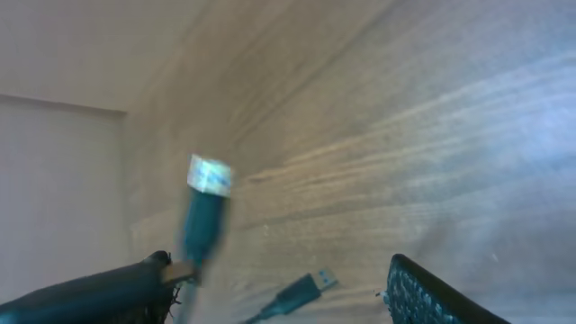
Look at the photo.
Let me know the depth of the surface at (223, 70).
About 53.4 centimetres from the camera.
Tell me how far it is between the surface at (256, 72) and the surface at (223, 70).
That's roughly 10.3 centimetres.
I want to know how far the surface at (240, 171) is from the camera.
Somewhere near 48.9 centimetres.
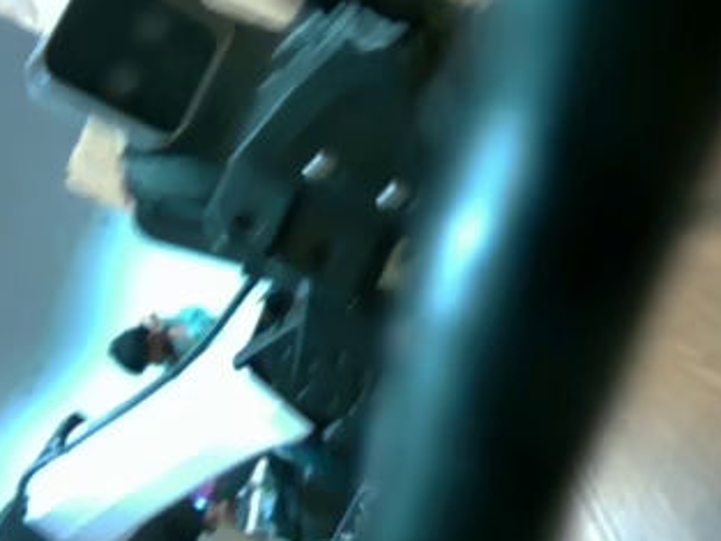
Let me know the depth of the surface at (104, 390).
About 394.4 centimetres from the camera.
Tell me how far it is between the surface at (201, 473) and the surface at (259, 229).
That's roughly 21.0 centimetres.
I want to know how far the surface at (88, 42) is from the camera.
Somewhere near 21.0 centimetres.
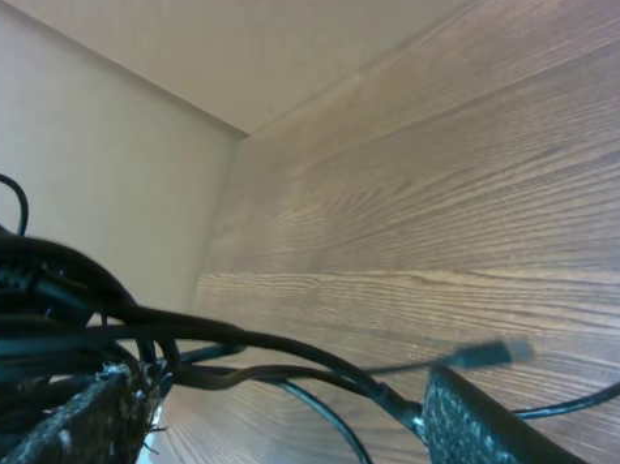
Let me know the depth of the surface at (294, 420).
About 57.6 centimetres from the camera.
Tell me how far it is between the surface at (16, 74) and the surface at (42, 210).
That's roughly 30.2 centimetres.
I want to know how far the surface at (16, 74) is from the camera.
Somewhere near 88.7 centimetres.
